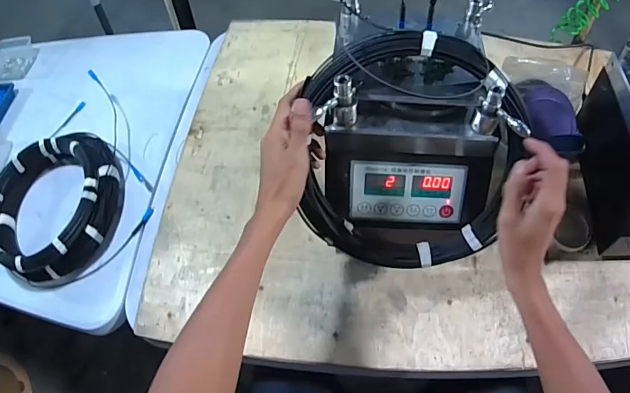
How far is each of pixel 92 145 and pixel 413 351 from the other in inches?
27.61

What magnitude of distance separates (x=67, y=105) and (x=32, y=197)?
0.836 ft

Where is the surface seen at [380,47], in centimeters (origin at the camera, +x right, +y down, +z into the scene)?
(7.1, -16.6, 46.4)

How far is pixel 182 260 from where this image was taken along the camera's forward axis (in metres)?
0.701

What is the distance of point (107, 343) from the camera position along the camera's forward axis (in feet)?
4.694

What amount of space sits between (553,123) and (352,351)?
1.687 ft

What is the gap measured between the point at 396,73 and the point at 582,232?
0.451 meters

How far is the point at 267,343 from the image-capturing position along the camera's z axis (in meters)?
0.626

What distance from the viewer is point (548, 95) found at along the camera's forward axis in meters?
0.677

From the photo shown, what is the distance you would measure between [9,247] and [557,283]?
41.27 inches

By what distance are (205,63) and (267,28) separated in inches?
6.50

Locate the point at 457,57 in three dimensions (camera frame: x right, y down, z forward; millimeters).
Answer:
(158, -156, 454)

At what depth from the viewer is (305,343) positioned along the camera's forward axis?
62.1cm

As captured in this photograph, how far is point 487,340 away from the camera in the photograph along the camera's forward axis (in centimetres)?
59.7

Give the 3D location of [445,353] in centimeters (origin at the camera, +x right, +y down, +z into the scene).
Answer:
(18.7, 23.5, 59.6)

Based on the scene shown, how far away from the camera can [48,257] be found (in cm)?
66.9

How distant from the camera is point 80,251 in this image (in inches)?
27.65

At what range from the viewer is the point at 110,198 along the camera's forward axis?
753mm
